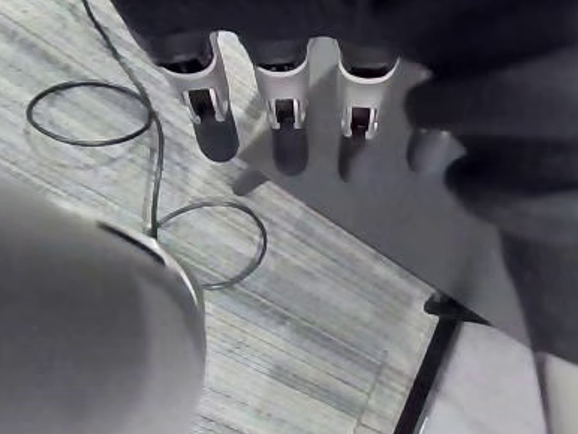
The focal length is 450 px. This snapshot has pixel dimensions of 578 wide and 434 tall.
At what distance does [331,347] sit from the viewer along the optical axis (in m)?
0.707

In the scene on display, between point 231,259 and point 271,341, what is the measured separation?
13.6cm

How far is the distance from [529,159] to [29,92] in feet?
2.060

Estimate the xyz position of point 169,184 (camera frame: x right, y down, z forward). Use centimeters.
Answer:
(-15.7, -4.2, 62.8)

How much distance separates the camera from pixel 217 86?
0.144 m

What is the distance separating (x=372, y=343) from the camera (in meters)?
0.737

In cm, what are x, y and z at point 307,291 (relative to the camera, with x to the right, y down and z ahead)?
(3.0, 11.5, 69.5)

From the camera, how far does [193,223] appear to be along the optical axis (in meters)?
0.636

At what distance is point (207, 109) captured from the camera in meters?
0.150

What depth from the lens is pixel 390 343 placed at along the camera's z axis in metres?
0.751

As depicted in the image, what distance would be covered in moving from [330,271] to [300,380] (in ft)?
0.557

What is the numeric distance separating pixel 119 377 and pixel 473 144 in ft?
0.506

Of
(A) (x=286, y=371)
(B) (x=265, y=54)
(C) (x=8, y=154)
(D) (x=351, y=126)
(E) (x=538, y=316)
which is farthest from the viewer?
(A) (x=286, y=371)

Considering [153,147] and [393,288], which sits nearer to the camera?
[153,147]

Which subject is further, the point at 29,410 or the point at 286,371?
the point at 286,371

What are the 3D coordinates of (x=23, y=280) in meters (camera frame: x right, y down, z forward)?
(-0.084, 0.020, 0.154)

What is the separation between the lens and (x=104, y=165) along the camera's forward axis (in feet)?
1.959

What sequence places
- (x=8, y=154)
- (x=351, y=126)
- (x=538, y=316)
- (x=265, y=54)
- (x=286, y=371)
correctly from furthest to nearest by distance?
(x=286, y=371) → (x=8, y=154) → (x=351, y=126) → (x=265, y=54) → (x=538, y=316)

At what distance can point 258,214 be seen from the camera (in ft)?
2.205

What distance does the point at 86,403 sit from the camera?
15.1 centimetres

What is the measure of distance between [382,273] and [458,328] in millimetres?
149

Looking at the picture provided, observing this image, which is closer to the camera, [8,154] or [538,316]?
[538,316]

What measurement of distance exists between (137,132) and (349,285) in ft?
1.257
